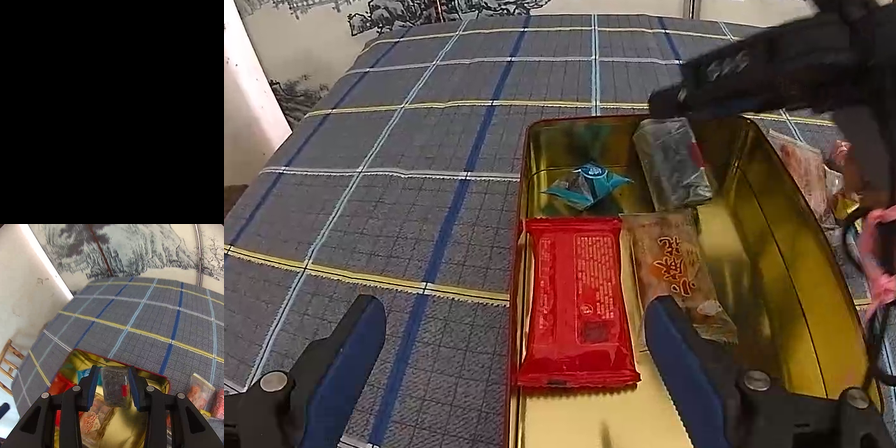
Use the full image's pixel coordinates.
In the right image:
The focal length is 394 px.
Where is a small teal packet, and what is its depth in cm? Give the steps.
Pixel: (585, 184)
Edge pixels: (577, 168), (598, 204)
Size in pixels = sqrt((598 - 577)**2 + (204 - 168)**2) = 42 px
Real size ~ 2.9 cm
Depth = focal length * real size / size in pixels = 394 * 2.9 / 42 = 27.2 cm
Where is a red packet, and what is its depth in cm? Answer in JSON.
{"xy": [577, 305], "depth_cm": 20.7}
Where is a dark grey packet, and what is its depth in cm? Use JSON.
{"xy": [675, 168], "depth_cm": 24.6}
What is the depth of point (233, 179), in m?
0.81
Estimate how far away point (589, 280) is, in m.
0.22
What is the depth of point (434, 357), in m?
0.21
